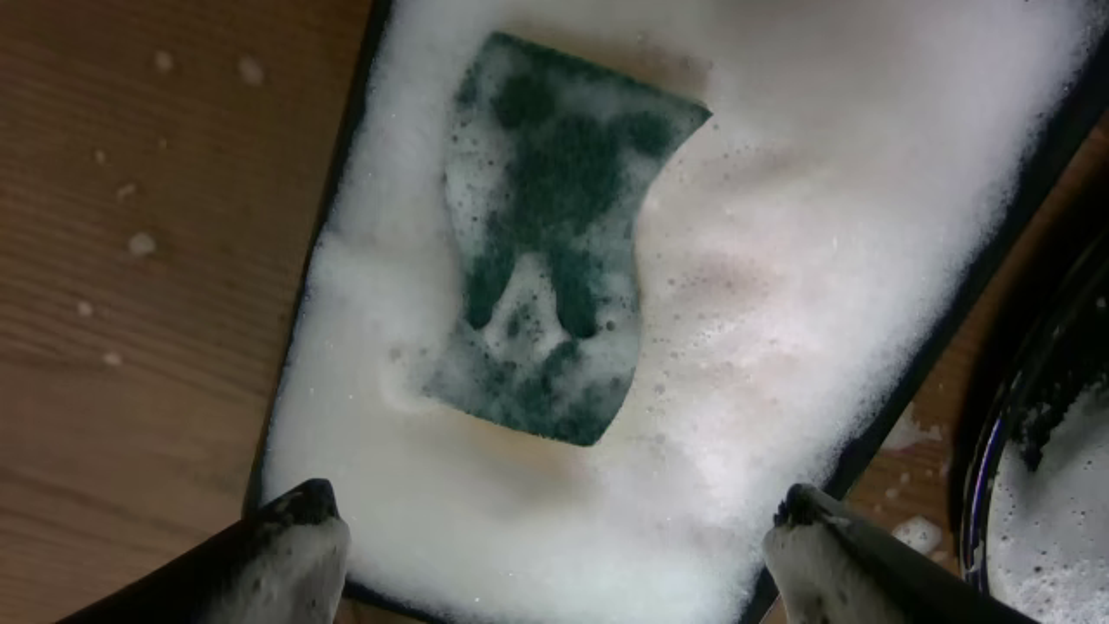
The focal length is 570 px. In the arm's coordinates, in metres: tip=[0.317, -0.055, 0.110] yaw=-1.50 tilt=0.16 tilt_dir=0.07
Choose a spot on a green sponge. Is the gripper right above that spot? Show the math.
Green sponge: pixel (555, 243)
Where the gripper would land: (556, 322)
Error right in the picture ≈ -0.001 m
Error up in the picture ≈ 0.027 m
Picture right, in the arm's axes = (cos(yaw), sin(yaw)) = (cos(-1.50), sin(-1.50)) = (0.071, -0.997)
Picture up, in the arm's axes = (-sin(yaw), cos(yaw)) = (0.997, 0.071)
Move = error right × picture right + error up × picture up = -0.001 × (0.071, -0.997) + 0.027 × (0.997, 0.071) = (0.027, 0.003) m
Target = tip + move = (0.317, -0.055) + (0.027, 0.003) = (0.344, -0.052) m
Length of the move = √(0.027² + 0.003²) = 0.027 m
Lined up (within 0.02 m)? 0.027 ≥ 0.02, so no
